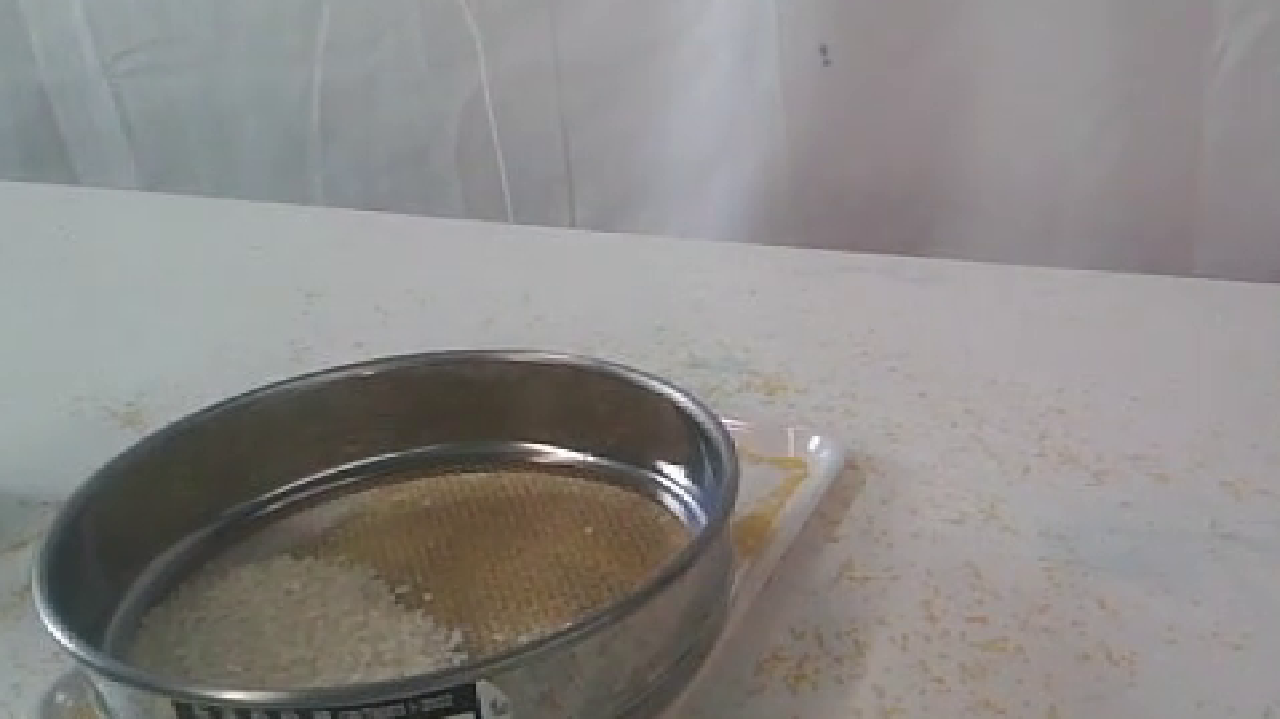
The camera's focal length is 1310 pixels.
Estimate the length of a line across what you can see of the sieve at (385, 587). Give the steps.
Real size ≈ 18.3 cm
Edge pixels: (75, 662), (733, 505)
Apparent size = √((733 − 75)² + (662 − 505)²) = 676 px
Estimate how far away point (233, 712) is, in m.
0.33
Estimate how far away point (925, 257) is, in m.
0.72
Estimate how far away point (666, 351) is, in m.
0.63
